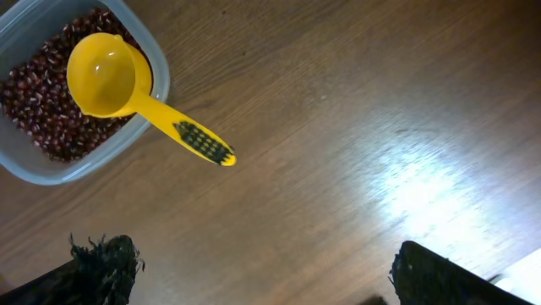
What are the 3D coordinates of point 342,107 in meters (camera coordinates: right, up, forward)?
(0.079, 0.048, 0.292)

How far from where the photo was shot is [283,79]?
0.28 m

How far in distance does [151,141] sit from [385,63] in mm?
261

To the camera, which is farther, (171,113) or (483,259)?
(483,259)

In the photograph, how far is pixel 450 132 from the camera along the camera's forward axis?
0.30m

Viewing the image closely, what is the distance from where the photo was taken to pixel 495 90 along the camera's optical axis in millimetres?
291

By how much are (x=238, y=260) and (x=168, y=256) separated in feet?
0.28

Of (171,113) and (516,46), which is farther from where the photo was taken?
(516,46)

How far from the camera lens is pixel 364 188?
31.4cm

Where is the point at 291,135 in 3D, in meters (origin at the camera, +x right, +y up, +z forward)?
(0.025, 0.017, 0.298)

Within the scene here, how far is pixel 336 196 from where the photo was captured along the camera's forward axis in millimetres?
315

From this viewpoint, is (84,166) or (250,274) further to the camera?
(250,274)

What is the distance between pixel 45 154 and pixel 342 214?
0.31 m

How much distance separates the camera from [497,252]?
338 millimetres

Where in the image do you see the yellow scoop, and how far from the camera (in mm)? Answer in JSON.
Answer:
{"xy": [107, 75], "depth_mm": 230}

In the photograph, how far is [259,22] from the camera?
0.27 meters

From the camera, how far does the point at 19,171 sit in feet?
0.73

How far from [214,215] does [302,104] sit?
160mm
